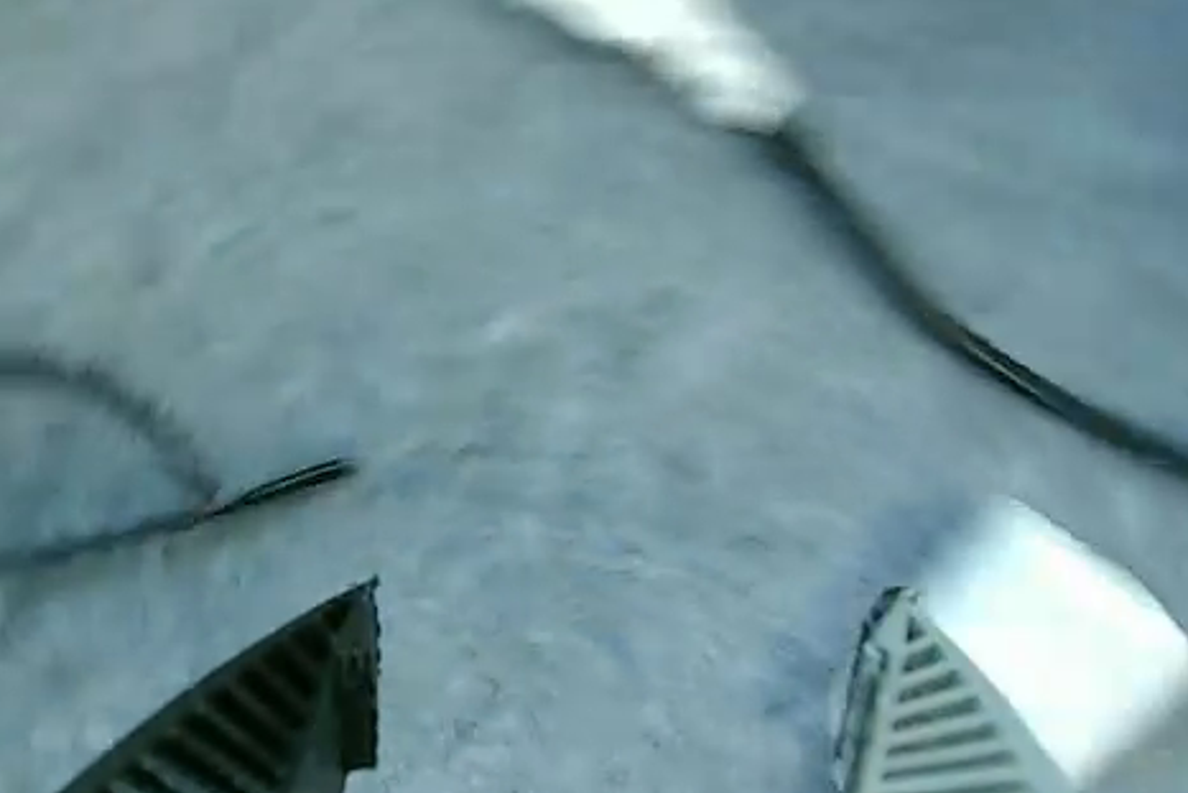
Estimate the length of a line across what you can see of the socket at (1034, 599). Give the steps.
Real size ≈ 4.5 cm
Opposite edges: (968, 523), (1151, 733)
Apparent size = √((1151 − 968)² + (733 − 523)²) = 279 px
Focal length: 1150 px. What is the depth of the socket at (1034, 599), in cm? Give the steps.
Depth = focal length × real size / apparent size = 1150 × 4.5 / 279 = 18.5 cm
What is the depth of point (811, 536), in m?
0.206
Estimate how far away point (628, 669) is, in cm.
21.5
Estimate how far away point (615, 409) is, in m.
0.214
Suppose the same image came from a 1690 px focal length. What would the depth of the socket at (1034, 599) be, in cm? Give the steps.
Depth = focal length × real size / apparent size = 1690 × 4.5 / 279 = 27.3 cm
